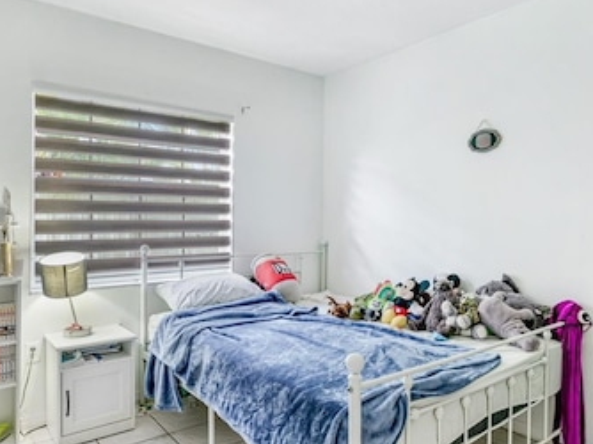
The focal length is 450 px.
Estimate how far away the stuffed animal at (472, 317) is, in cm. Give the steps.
Endpoints: (466, 295), (475, 339)
Real size: about 26.2 cm
Size in pixels = sqrt((475 - 466)^2 + (339 - 295)^2) = 45 px
Depth = focal length * real size / size in pixels = 450 * 26.2 / 45 = 262.0 cm
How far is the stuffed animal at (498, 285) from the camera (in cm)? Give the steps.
Endpoints: (475, 291), (520, 289)
Real size: about 27.8 cm
Size in pixels = sqrt((520 - 475)^2 + (291 - 289)^2) = 45 px
Depth = focal length * real size / size in pixels = 450 * 27.8 / 45 = 278.0 cm
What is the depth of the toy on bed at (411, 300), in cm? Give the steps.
Endpoints: (411, 278), (411, 329)
Real size: about 34.2 cm
Size in pixels = 329 - 278 = 51 px
Depth = focal length * real size / size in pixels = 450 * 34.2 / 51 = 301.8 cm
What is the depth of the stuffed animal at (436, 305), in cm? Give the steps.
Endpoints: (451, 273), (440, 334)
Real size: about 37.5 cm
Size in pixels = sqrt((451 - 440)^2 + (334 - 273)^2) = 62 px
Depth = focal length * real size / size in pixels = 450 * 37.5 / 62 = 272.2 cm
